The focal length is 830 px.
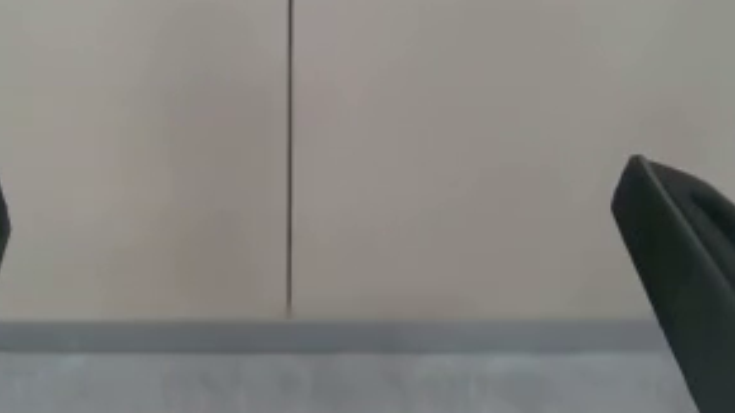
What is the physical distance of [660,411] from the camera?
87.8 centimetres

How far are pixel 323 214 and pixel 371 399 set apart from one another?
0.822 ft

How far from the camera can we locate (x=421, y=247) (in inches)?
29.40

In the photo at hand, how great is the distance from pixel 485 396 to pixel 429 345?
0.078 m

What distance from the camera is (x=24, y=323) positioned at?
0.754 metres

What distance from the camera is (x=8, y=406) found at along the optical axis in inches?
31.93

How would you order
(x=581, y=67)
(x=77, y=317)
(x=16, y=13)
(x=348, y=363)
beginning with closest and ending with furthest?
(x=16, y=13), (x=581, y=67), (x=77, y=317), (x=348, y=363)

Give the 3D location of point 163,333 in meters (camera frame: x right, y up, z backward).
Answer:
(-0.217, -0.134, -0.849)

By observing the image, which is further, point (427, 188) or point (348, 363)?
point (348, 363)

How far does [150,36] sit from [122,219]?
17.9 cm

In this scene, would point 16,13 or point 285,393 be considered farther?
point 285,393

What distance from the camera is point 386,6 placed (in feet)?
1.926

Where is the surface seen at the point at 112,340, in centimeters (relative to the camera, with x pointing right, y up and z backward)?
(-27.2, -14.3, -84.5)

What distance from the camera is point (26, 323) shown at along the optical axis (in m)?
0.754

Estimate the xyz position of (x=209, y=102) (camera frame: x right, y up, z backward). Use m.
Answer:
(-0.122, 0.081, -0.621)

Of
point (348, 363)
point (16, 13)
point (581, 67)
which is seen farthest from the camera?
point (348, 363)

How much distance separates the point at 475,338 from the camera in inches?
35.66

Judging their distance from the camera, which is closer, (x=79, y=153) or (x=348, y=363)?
(x=79, y=153)

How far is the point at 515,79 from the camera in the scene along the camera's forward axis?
643 mm

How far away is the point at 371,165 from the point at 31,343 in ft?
1.415

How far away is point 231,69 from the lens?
1.980ft

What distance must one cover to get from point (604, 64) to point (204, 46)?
30.0 cm

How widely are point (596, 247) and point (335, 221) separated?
0.242 m
